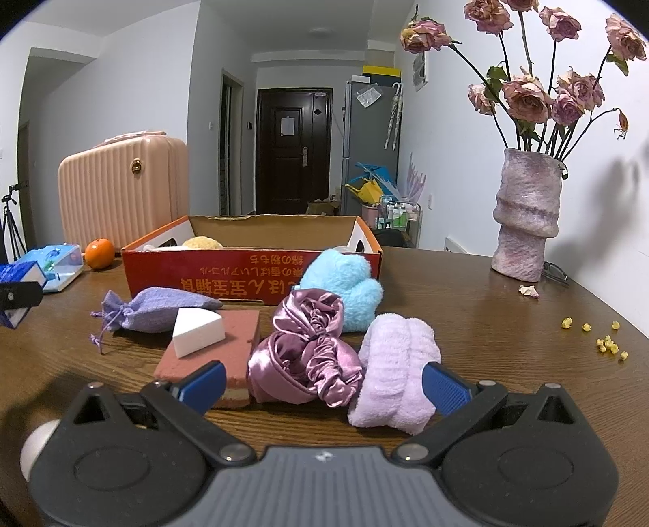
Operator: If the lilac towel roll were pulled directly toward the pink sponge block at (219, 345), would it move to the left or right in the image?
(A) right (B) left
Robot: B
Operator: A list of the two items meant to run from right to left was accidentally written left to right. Which item heads that mistaken list, the pink sponge block at (219, 345) or the lilac towel roll?
(A) the pink sponge block (B) the lilac towel roll
Robot: A
